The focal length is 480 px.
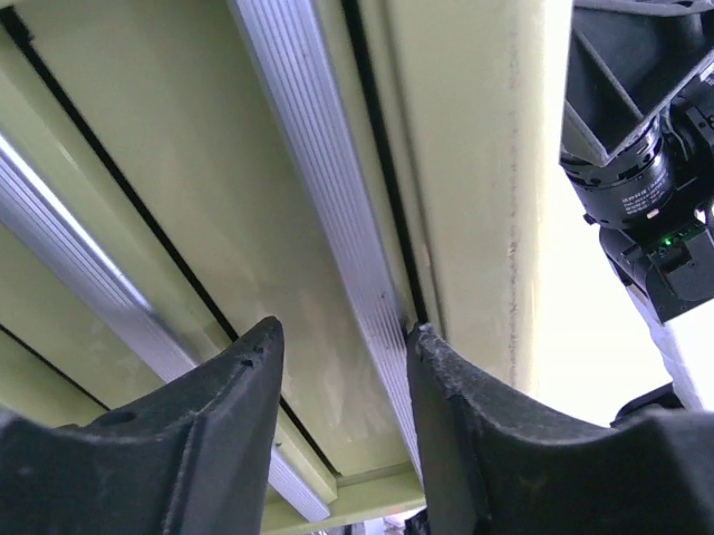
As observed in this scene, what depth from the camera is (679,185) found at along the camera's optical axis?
31.4 centimetres

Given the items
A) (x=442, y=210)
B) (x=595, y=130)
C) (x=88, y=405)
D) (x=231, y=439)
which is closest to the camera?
(x=231, y=439)

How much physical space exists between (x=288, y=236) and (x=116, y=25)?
61 mm

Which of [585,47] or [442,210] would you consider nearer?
[442,210]

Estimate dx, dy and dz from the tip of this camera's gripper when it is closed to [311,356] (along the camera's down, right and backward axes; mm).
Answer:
(12, -11, -18)

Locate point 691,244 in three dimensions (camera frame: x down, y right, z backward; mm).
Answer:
(-14, 212, -305)

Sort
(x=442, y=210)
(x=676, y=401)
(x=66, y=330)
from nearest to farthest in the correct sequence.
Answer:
(x=442, y=210), (x=66, y=330), (x=676, y=401)

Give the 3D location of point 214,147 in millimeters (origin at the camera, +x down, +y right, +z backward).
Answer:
(-27, -32, -110)

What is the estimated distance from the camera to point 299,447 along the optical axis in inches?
7.95

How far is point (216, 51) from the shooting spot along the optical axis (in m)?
0.095

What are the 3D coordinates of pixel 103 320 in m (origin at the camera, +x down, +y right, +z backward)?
(0.014, -0.069, -0.129)

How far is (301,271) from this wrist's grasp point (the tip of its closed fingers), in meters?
0.024

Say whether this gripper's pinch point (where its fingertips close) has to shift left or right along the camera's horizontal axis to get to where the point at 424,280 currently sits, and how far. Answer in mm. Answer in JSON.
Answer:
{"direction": "right", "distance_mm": 23}

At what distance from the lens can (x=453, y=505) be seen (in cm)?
8.4

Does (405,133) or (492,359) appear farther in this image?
(492,359)

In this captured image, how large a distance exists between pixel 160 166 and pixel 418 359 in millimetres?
77

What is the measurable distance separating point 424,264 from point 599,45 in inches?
5.50

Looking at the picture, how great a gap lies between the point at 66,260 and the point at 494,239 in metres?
0.105

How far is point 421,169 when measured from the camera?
0.108 metres

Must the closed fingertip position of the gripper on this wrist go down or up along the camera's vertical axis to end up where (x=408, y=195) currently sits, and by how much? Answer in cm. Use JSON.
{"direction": "up", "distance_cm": 3.6}

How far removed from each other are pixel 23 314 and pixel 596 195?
1.007 ft

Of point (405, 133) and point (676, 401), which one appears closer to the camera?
point (405, 133)

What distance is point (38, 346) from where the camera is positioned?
14.8 cm

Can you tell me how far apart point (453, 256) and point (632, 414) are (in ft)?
1.584

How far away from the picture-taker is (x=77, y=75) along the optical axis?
96 mm

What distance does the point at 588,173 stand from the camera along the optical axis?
0.291m

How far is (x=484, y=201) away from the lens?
116mm
